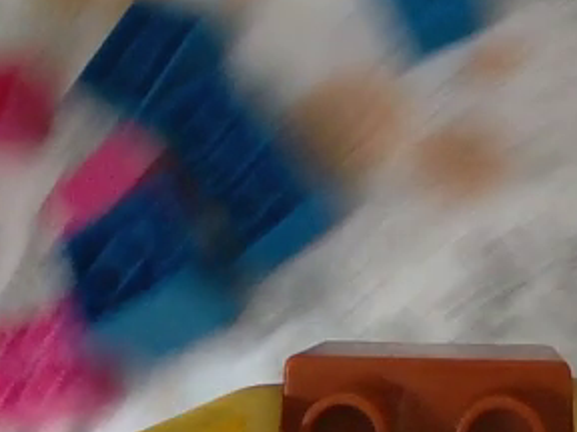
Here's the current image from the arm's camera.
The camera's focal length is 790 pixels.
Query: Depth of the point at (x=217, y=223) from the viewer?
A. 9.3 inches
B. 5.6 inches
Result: A
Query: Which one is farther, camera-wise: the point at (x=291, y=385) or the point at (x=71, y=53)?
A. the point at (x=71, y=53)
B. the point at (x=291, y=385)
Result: A
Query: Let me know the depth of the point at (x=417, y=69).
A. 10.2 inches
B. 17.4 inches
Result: A
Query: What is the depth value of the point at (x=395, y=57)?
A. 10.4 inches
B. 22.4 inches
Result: A
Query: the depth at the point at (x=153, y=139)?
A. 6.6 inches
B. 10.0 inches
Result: B
